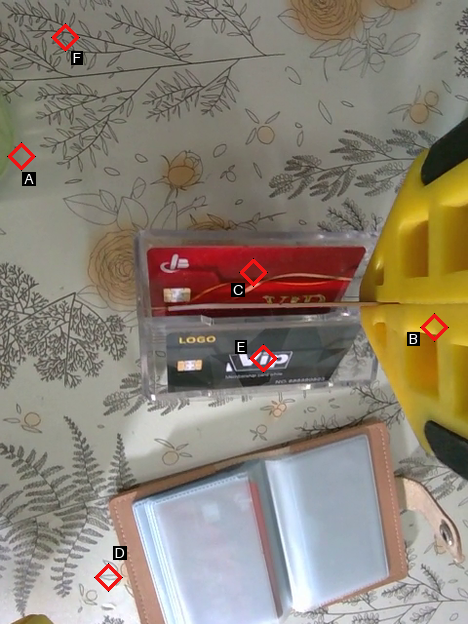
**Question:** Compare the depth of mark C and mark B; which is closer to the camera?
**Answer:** Mark B.

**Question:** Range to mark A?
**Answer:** Approx. 0.178 meters.

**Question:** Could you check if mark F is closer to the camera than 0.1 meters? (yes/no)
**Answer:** No.

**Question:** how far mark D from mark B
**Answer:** Approx. 0.230 meters.

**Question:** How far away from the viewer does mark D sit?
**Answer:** Approx. 0.207 meters.

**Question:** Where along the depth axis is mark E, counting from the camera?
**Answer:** Approx. 0.178 meters.

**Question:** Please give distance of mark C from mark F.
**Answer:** Approx. 0.143 meters.

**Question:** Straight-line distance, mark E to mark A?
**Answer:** Approx. 0.148 meters.

